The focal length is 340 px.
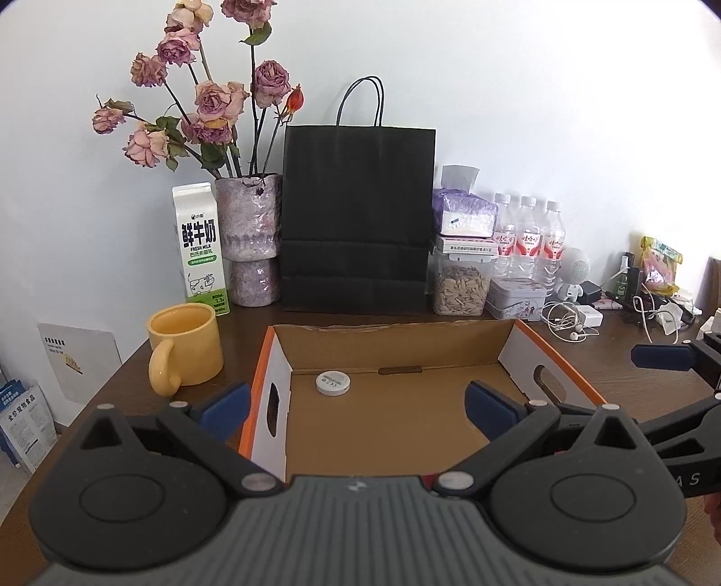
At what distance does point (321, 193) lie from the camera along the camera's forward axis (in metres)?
0.534

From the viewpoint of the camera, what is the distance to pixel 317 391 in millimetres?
386

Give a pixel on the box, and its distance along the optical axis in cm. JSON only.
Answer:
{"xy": [392, 405], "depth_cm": 37.0}

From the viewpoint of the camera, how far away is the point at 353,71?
0.537 m

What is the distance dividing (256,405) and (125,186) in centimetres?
68.0

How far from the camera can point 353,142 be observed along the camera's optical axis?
1.666 feet

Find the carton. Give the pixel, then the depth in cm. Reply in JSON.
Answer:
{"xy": [200, 243], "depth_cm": 50.6}

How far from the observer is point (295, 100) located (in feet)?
1.237

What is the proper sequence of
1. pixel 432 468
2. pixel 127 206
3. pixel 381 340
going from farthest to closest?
1. pixel 127 206
2. pixel 381 340
3. pixel 432 468

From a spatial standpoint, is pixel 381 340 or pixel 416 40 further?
pixel 416 40

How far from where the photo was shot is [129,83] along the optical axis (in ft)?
1.699

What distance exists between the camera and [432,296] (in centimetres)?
61.1

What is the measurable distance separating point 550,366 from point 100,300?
1.014 meters

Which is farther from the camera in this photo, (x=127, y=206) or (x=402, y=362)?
(x=127, y=206)

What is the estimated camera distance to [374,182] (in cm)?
52.4

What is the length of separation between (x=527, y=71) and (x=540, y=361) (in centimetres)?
58.9

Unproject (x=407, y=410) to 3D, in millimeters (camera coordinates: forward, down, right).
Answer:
(360, 123, 55)

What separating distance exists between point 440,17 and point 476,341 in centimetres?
62.4

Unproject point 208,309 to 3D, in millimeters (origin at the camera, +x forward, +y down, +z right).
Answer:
(414, 11, -198)
